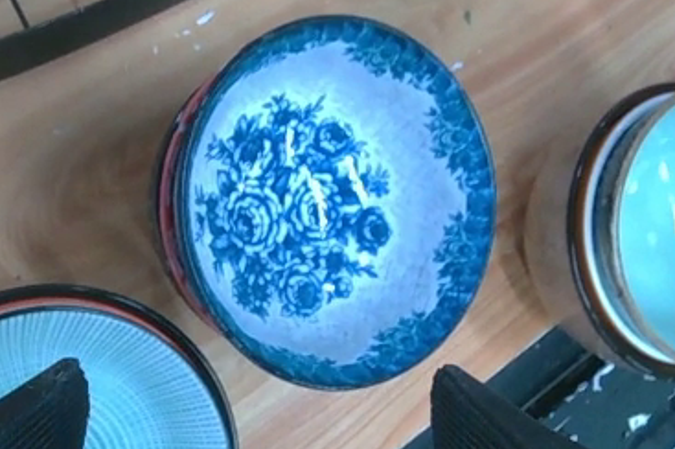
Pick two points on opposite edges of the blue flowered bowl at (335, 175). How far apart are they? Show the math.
Actual span ≈ 11.7 cm
Opposite edges: (334, 17), (334, 387)
Apparent span = 387 - 17 = 370 px
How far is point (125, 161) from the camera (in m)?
0.33
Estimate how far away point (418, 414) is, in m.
0.37
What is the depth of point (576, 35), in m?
0.41
